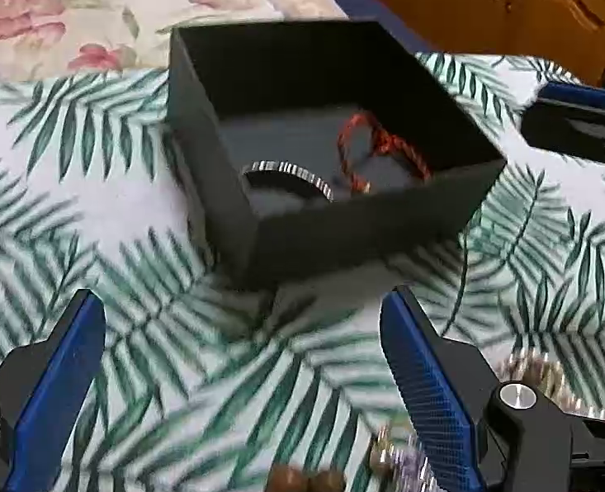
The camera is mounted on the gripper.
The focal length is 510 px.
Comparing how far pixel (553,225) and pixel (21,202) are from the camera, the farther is pixel (553,225).
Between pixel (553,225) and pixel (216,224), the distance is 21 centimeters.
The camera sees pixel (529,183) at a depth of 31 centimeters.
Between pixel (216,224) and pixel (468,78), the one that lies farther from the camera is pixel (468,78).
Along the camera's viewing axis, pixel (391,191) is 19 centimeters out.
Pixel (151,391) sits 18 centimeters from the camera.
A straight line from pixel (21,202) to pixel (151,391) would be 11 centimeters long.
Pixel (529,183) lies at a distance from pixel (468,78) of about 11 centimeters.
